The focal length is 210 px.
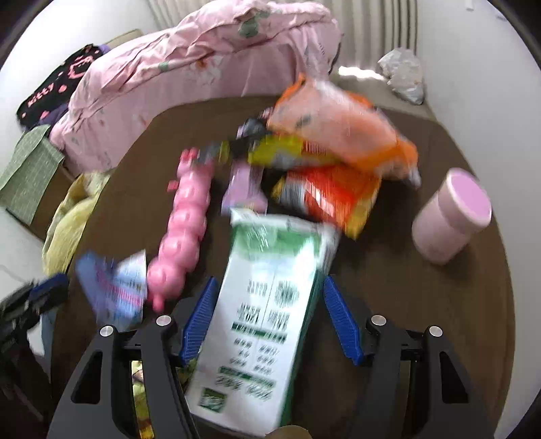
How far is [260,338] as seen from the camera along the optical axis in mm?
94

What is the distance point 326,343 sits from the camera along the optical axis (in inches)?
4.82

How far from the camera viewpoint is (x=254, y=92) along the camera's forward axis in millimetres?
360

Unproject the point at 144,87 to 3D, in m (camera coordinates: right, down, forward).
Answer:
(-0.347, -0.384, 0.399)

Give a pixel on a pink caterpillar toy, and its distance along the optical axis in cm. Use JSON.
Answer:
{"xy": [186, 230], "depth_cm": 15.3}

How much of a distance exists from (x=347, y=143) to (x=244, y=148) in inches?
3.35

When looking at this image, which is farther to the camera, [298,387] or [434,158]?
[434,158]

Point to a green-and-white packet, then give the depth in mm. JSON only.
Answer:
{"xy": [267, 304], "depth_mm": 97}

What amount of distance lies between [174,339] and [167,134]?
0.306 meters

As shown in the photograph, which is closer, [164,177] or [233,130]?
[164,177]

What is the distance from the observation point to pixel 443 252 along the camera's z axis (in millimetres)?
126

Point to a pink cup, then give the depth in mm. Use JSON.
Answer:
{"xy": [450, 216], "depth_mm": 107}

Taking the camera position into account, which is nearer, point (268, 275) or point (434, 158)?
point (268, 275)

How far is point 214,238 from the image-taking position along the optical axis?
6.76 inches

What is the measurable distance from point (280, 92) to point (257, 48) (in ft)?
0.356

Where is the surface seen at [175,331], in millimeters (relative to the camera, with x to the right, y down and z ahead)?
(-38, 42, 70)

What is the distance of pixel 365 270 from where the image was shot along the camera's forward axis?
0.147 meters

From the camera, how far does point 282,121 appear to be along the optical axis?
142 mm

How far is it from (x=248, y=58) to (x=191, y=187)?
31.9 centimetres

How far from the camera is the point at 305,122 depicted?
13.1 centimetres
